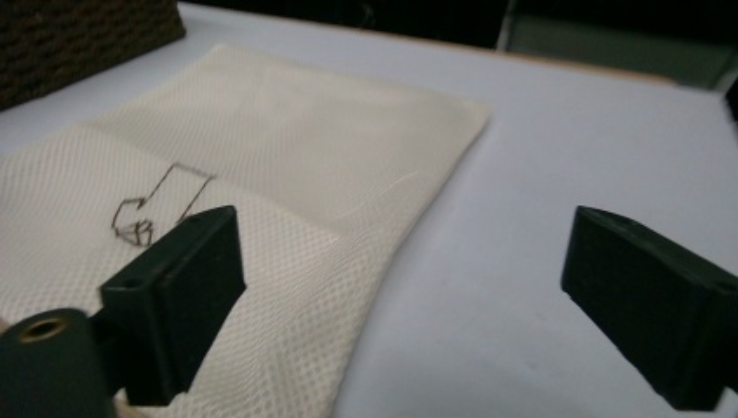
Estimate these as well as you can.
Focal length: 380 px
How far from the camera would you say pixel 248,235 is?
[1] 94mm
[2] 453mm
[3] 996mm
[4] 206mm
4
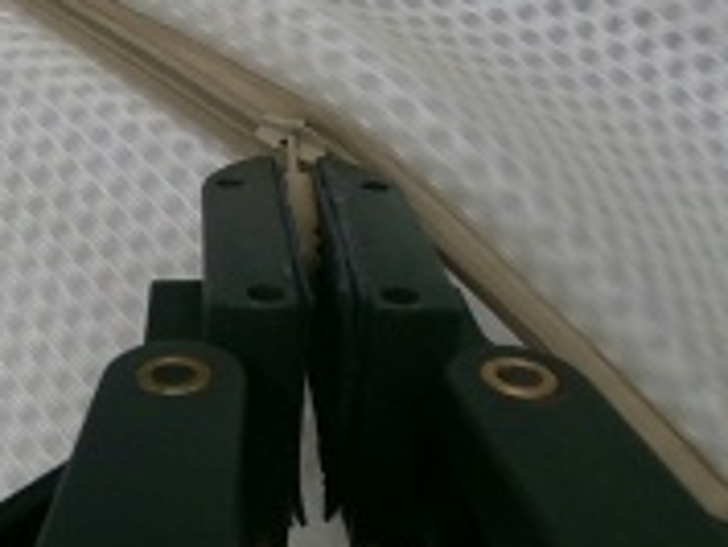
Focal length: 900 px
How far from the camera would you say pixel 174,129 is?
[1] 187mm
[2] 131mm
2
